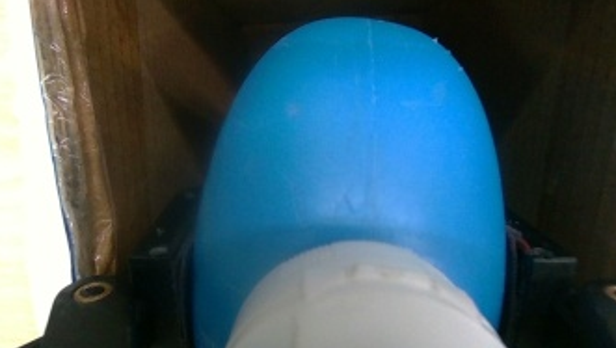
Question: Work out how far point 406,142 is from the camera's viewpoint.
Answer: 6.5 cm

Question: Tell me the distance between the camera and the brown box walls at 108,138.
Answer: 6.5 cm

Question: Estimate the real-world distance between point 434,254 and the brown box walls at 108,138.
Answer: 5.7 cm

